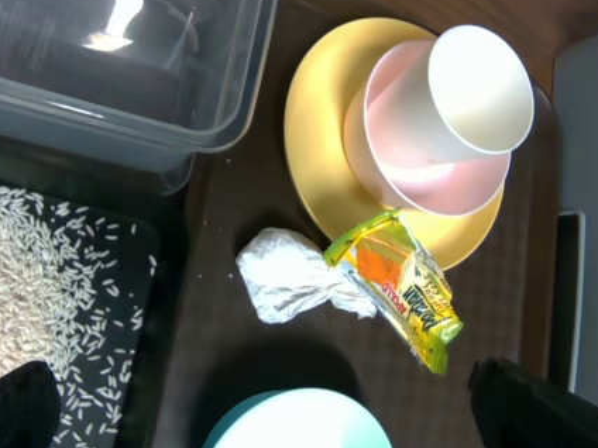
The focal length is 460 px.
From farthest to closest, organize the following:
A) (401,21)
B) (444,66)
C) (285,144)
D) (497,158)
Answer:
(401,21) → (497,158) → (285,144) → (444,66)

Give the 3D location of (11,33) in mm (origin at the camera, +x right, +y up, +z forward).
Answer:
(-160, 107, 241)

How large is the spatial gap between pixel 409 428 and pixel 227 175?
0.214 m

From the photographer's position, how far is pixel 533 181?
0.401m

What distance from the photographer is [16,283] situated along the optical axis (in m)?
0.229

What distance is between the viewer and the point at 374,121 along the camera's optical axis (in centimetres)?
29.3

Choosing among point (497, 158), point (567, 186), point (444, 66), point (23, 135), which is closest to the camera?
point (23, 135)

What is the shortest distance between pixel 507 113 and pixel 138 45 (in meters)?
0.225

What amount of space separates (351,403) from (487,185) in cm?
16.9

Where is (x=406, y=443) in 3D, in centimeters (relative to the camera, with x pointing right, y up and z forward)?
(7.3, -15.1, 32.2)

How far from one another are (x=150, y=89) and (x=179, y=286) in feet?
0.397

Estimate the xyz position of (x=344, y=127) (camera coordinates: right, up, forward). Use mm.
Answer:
(31, 68, 324)

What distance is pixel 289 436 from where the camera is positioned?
0.901 ft

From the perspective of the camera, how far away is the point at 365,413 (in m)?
0.259

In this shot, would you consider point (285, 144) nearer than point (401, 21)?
Yes

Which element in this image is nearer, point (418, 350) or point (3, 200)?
point (3, 200)

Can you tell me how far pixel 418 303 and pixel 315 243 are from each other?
79 mm

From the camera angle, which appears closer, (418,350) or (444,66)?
(444,66)

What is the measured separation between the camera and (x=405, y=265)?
296 mm

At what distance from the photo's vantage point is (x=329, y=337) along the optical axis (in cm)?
30.5

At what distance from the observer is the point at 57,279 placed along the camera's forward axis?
0.239 metres

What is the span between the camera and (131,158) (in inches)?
9.11

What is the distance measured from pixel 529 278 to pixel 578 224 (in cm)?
5.7
